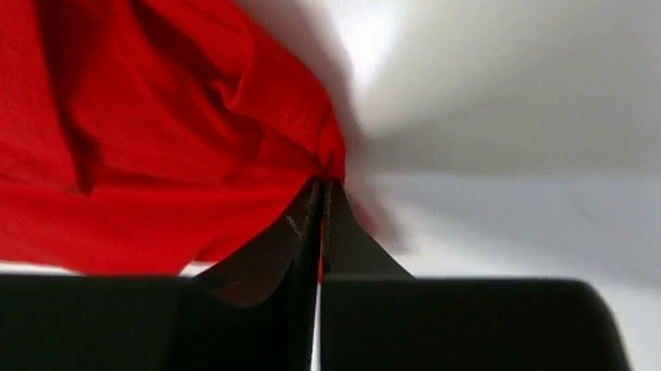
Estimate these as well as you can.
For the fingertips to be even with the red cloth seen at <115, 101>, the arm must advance 0.019 meters.
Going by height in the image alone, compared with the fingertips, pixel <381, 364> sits lower.
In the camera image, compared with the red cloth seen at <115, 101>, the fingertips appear lower.
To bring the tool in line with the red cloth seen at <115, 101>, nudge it left.
